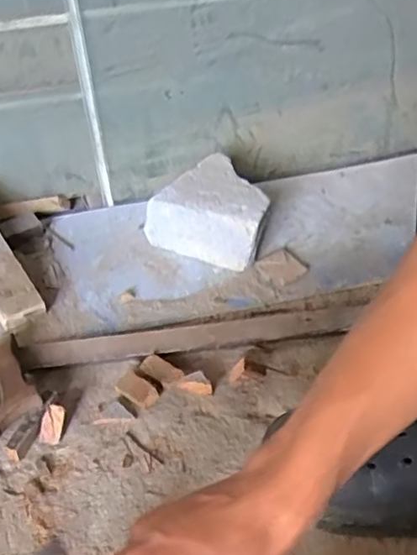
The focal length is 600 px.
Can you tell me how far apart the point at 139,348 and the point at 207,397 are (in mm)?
92

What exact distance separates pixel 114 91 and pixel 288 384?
458mm

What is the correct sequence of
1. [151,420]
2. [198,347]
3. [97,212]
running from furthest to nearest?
[97,212] → [198,347] → [151,420]

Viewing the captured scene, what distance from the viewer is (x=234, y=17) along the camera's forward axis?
877 mm

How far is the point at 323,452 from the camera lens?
1.017ft

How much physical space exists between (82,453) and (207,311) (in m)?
0.230

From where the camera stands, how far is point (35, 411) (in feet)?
1.804

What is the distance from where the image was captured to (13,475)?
522mm

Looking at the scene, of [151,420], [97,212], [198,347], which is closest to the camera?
[151,420]

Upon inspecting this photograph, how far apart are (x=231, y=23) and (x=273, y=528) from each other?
2.396 ft

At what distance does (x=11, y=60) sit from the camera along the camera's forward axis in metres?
0.794

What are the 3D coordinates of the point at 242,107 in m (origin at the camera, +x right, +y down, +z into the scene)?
(0.040, -0.220, 0.883)

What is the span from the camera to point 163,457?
55.1 centimetres

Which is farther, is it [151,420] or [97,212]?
[97,212]

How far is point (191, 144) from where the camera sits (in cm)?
85.6

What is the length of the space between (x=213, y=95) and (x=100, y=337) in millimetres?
400

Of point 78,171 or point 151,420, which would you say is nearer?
point 151,420

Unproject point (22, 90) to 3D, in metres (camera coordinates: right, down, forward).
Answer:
(-0.244, -0.233, 0.805)

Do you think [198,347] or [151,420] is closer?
[151,420]

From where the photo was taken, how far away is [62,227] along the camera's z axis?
0.787 meters

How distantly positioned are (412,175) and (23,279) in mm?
557

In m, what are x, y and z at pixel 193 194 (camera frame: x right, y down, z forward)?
(-0.021, -0.090, 0.731)

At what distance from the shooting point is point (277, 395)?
620 millimetres
